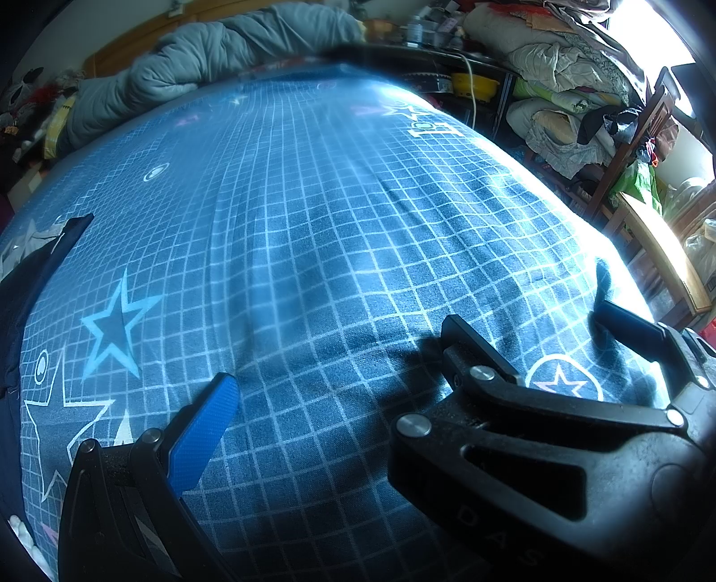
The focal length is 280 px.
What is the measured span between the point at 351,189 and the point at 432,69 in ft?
4.450

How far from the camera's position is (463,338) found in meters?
0.099

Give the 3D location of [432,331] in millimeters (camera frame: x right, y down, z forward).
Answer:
(35, 15, 121)

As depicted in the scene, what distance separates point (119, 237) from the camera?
152mm

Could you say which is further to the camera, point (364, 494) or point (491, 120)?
point (491, 120)

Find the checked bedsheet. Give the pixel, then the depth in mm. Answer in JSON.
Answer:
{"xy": [313, 233], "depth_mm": 149}

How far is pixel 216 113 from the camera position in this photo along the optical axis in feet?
1.017

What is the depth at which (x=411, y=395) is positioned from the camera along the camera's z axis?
0.106 m

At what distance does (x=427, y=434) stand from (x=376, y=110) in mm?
344

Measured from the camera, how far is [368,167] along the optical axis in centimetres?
18.8

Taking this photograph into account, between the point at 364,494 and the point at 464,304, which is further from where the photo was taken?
the point at 464,304

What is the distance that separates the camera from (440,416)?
7.1cm

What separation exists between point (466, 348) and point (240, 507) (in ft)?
0.355

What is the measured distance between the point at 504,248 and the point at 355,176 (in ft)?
0.367

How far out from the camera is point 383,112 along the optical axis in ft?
0.912

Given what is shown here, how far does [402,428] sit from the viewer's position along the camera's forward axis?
6.4 centimetres

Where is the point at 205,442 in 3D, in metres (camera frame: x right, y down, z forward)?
(-0.053, 0.051, 0.078)

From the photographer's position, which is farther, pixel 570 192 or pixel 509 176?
pixel 570 192

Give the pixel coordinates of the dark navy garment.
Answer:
[27, 286]
